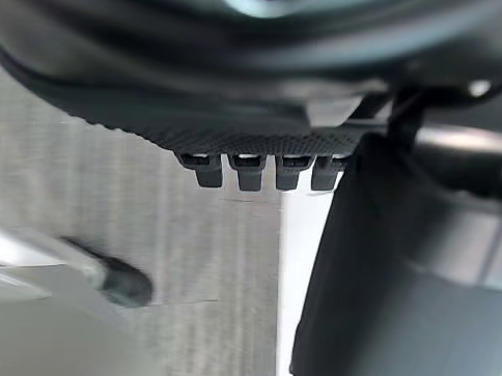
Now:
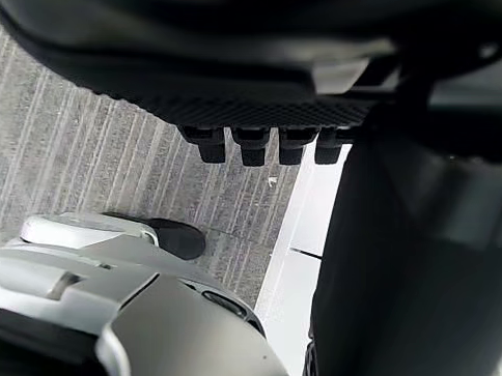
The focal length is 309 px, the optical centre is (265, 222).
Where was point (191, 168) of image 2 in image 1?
hidden
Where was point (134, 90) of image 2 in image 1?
on the gripper
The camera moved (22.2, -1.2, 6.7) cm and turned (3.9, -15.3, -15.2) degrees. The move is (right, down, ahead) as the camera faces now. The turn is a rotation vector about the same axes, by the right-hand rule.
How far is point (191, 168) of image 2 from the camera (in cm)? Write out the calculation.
Same point in image 1: hidden, so can't triangulate
Estimated depth ≈ 58.9 cm
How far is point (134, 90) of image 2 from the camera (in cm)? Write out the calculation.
Same point in image 1: it moves with the camera, so can't triangulate
Estimated depth ≈ 6.1 cm
